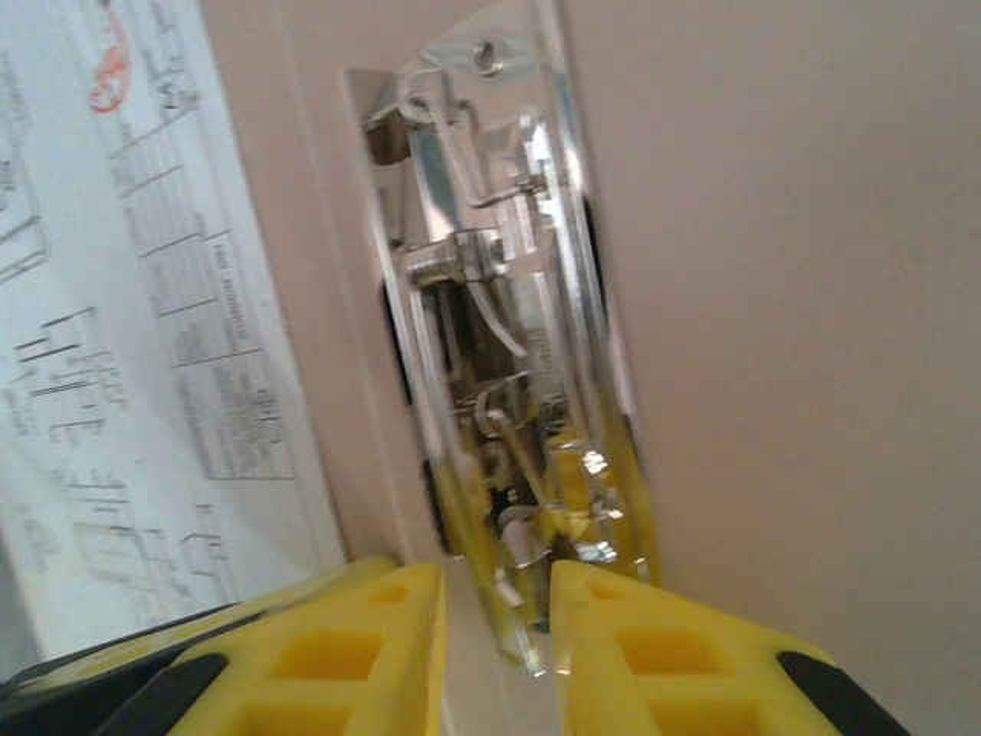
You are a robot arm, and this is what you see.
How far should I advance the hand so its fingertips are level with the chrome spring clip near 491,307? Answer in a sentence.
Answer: Counting only the direction the gripper points, the chrome spring clip near 491,307 is ahead of the jaw tips by 2.0 cm.
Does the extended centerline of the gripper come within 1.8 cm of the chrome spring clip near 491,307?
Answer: No
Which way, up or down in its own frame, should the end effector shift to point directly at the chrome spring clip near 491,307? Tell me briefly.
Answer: Go up.
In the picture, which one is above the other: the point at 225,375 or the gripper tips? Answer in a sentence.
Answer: The point at 225,375 appears above the gripper tips in the picture.
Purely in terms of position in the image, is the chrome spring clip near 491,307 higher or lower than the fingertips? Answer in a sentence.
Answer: In the image, the chrome spring clip near 491,307 appears higher than the fingertips.
